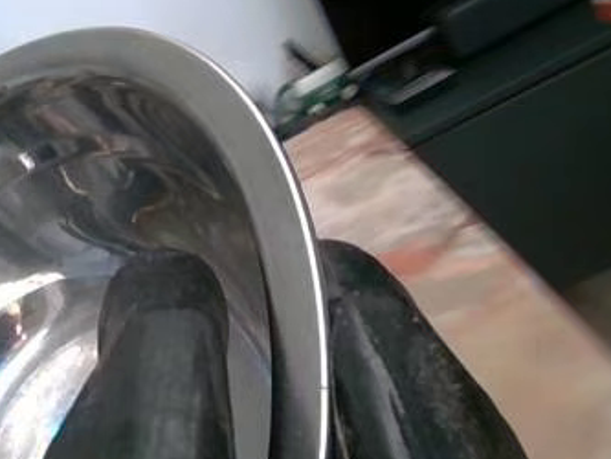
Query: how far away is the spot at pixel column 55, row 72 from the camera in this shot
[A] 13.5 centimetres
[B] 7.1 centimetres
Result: A
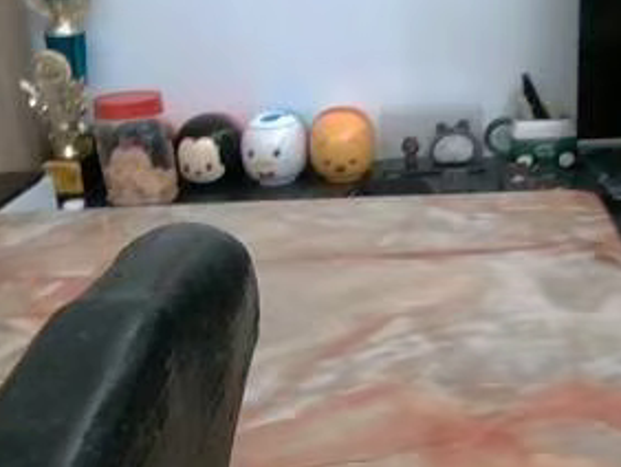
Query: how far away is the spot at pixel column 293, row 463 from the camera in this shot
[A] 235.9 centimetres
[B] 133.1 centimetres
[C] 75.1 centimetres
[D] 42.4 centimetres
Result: D
